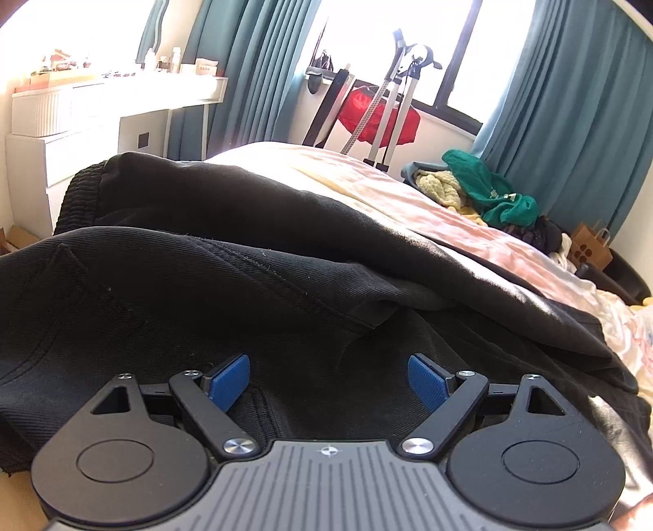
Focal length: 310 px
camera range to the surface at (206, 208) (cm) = 25
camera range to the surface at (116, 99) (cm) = 77
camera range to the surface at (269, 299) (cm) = 19
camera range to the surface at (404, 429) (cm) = 18
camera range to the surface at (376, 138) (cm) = 127
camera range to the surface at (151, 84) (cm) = 90
